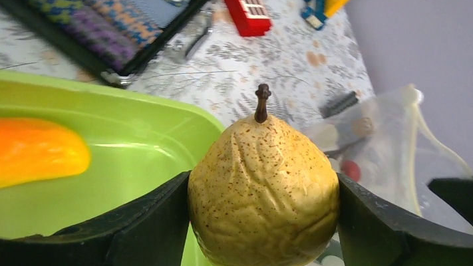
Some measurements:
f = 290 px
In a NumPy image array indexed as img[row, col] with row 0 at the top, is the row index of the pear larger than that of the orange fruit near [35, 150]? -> yes
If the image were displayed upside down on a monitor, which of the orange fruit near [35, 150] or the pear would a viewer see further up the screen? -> the pear
